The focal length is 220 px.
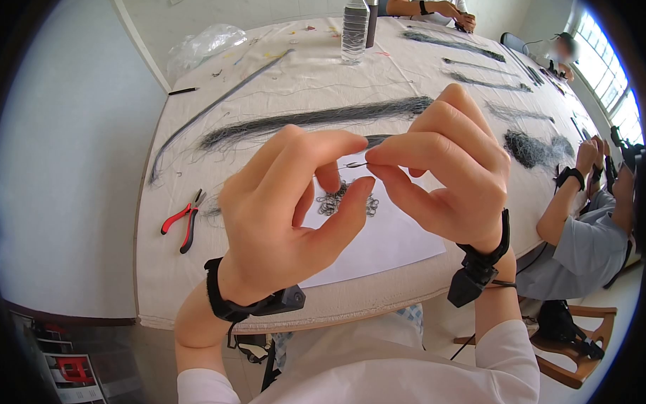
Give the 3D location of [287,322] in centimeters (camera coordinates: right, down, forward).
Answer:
(-5.1, 17.6, 27.9)

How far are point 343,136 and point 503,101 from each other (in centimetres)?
76.0

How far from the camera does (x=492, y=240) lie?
139 millimetres

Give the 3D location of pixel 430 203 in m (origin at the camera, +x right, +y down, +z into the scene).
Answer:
(0.064, 0.001, 0.117)

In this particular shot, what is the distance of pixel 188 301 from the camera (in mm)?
199

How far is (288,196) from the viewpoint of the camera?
0.315 ft

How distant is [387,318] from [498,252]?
1.121 ft

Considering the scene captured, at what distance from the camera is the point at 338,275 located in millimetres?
304

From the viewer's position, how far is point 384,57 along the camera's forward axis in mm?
508

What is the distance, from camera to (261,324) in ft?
0.912

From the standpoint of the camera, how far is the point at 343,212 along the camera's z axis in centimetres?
12.2

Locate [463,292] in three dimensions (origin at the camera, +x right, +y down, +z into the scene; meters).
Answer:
(0.128, 0.081, 0.152)

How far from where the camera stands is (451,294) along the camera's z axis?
0.528ft

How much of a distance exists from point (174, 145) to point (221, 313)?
1.388 feet

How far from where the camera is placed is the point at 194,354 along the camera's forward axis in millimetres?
189
